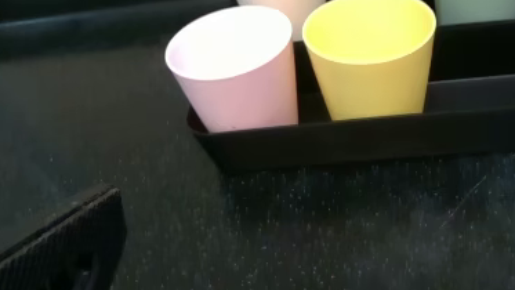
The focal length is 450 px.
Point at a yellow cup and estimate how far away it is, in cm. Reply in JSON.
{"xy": [367, 32], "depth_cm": 32.0}
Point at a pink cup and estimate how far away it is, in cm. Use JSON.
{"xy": [229, 51], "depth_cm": 31.3}
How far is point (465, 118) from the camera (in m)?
0.26
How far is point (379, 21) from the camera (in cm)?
31.4
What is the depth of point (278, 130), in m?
0.27
